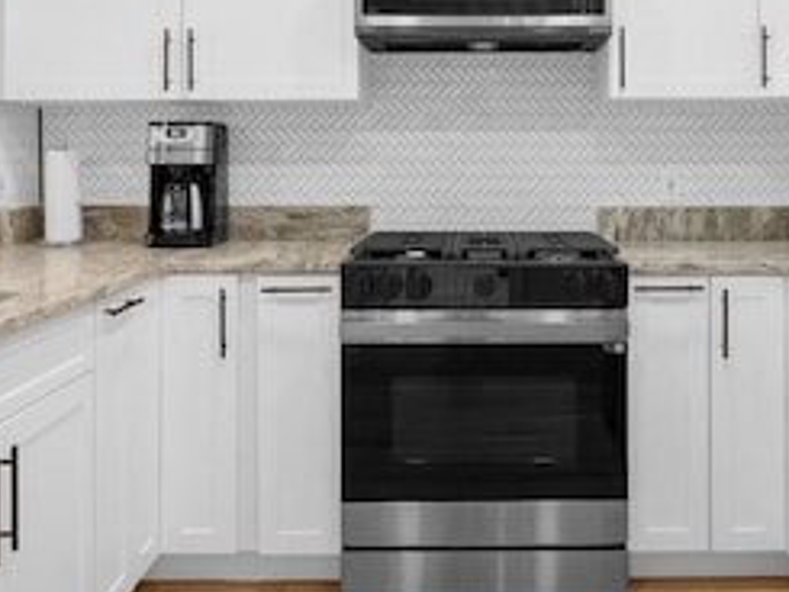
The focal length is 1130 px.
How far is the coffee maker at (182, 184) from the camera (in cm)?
349.8
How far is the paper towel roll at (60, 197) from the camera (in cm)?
360.0
